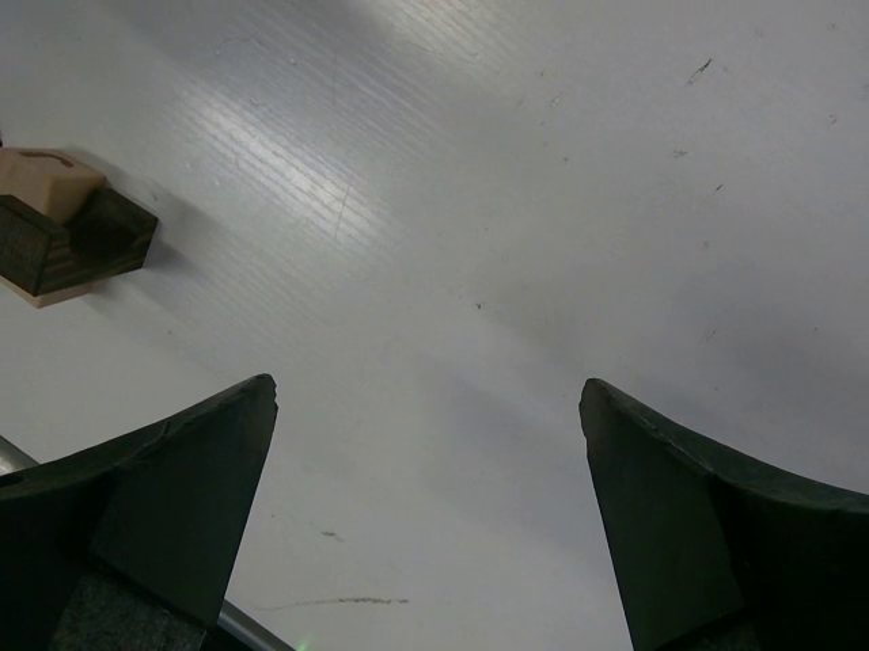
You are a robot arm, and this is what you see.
**Robot, how far forward along the tool axis is the light tan cube at 56,183 from your fingertips, in meters? Roughly is fine. Use a full sentence.**
Ignoring sideways offset, the light tan cube at 56,183 is ahead of the fingertips along the gripper's axis by 0.11 m.

**Tell me whether the light tan cube at 56,183 is left or right of the end effector. Use a full sentence.**
To center on the light tan cube at 56,183, the arm must translate left.

